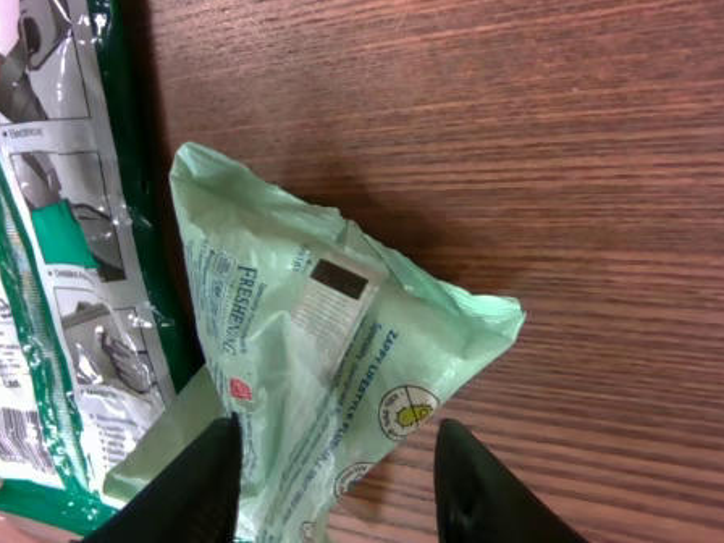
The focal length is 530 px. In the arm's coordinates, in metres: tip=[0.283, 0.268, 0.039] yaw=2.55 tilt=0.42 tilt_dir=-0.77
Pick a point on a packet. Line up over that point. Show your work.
Packet: pixel (345, 340)
Going straight down, the gripper lands at: (358, 410)
Offset right in the picture ~ -0.004 m
Offset up in the picture ~ 0.014 m
Picture right, in the arm's axes = (cos(yaw), sin(yaw)) = (cos(2.55), sin(2.55)) = (-0.830, 0.558)
Picture up, in the arm's axes = (-sin(yaw), cos(yaw)) = (-0.558, -0.830)
Move = offset right * picture right + offset up * picture up = -0.004 * (-0.830, 0.558) + 0.014 * (-0.558, -0.830) = (-0.004, -0.014) m
Goal = tip + move = (0.283, 0.268) + (-0.004, -0.014) = (0.279, 0.254) m
Distance to move = sqrt((-0.004)**2 + (-0.014)**2) = 0.015 m
Lined up before the move (within 0.02 m)? 0.015 < 0.02, so yes
